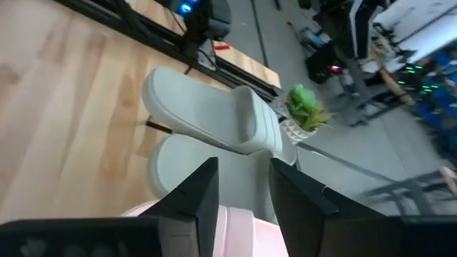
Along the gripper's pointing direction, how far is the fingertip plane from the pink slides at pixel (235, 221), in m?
0.072 m.
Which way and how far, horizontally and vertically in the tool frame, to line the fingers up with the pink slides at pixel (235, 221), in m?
0.003 m to the left / 0.100 m down.
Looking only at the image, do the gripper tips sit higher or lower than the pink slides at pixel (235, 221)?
Higher.
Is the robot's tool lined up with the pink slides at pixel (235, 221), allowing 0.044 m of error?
No.
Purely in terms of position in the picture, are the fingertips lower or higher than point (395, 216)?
Higher.
